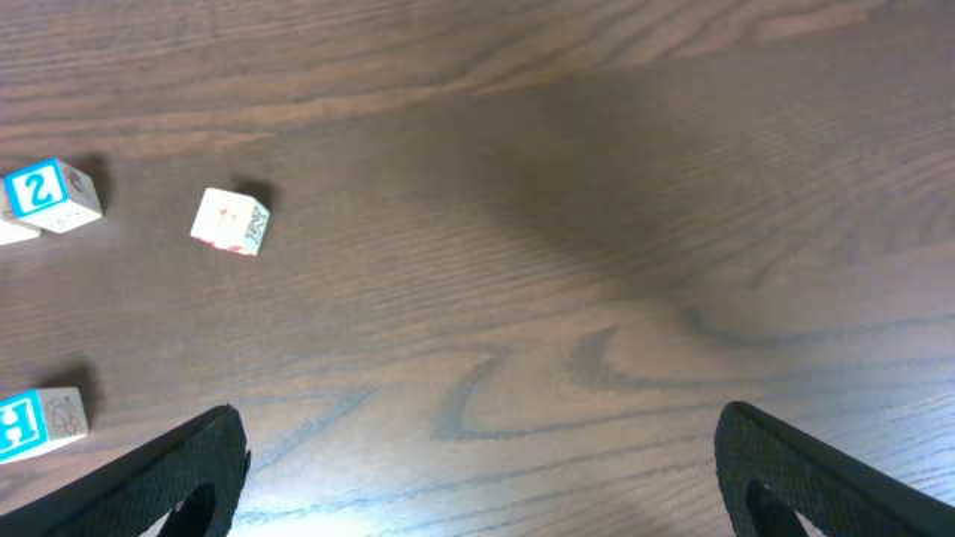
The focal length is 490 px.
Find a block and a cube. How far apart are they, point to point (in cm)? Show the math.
Block: at (54, 202), depth ~ 27.6 cm
Cube: at (45, 424), depth ~ 25.3 cm
Offset in the image plane ~ 12.1 cm
Depth offset = 27.6 - 25.3 = 2.3 cm
Distance = sqrt(offset in the image plane**2 + depth offset**2) = sqrt(12.1**2 + 2.3**2) = 12.3 cm
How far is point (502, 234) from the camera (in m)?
0.324
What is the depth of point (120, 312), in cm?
29.6
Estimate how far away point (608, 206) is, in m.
0.334
